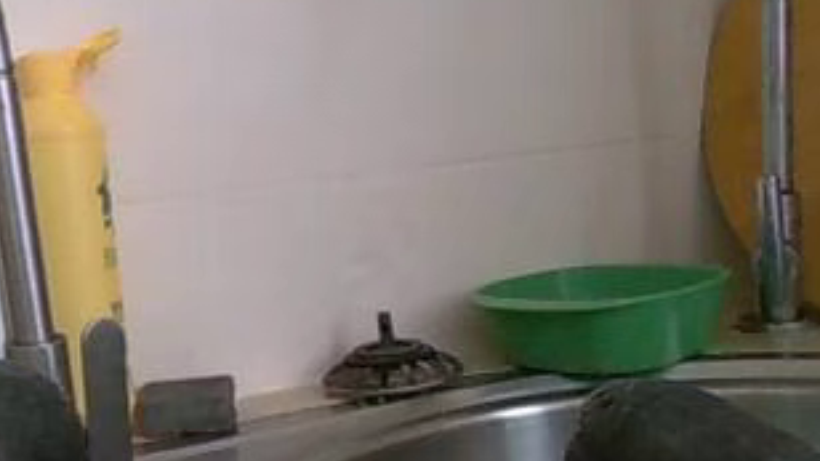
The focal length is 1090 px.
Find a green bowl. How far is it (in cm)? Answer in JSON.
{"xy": [584, 321], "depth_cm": 55.6}
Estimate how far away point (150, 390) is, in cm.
55.5
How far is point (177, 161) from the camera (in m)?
0.57
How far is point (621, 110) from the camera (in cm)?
70.2
